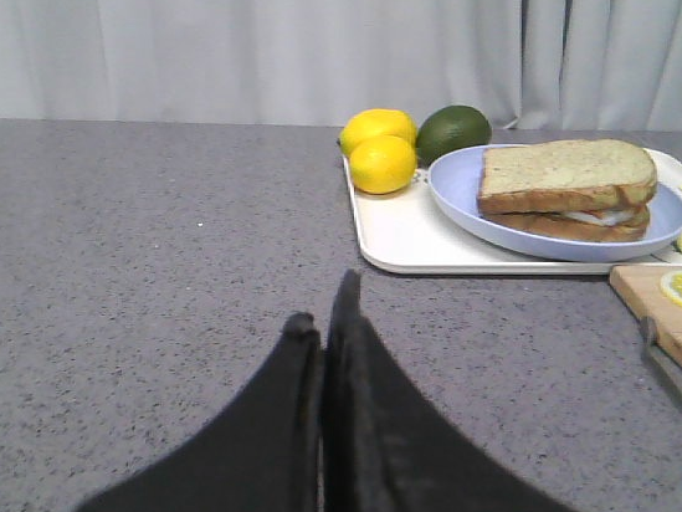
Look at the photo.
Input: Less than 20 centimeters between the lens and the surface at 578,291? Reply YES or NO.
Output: NO
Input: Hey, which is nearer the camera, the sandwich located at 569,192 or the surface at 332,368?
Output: surface at 332,368
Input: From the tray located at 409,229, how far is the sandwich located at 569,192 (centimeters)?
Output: 13.8
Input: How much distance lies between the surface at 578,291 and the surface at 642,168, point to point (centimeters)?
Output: 12.4
